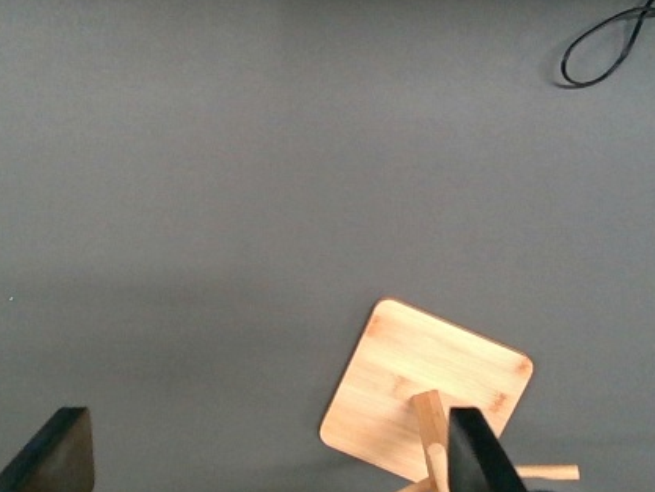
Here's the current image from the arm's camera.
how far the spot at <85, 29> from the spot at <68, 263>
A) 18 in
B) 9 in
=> B
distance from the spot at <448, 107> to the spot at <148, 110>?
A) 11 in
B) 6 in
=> A
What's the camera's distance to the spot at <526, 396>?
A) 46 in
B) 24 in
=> B
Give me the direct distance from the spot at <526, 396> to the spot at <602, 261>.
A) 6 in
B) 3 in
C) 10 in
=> A
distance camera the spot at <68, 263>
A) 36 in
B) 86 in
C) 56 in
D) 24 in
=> D
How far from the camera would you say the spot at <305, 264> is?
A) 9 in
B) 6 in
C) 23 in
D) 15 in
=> C
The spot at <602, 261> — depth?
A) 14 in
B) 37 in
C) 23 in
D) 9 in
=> C
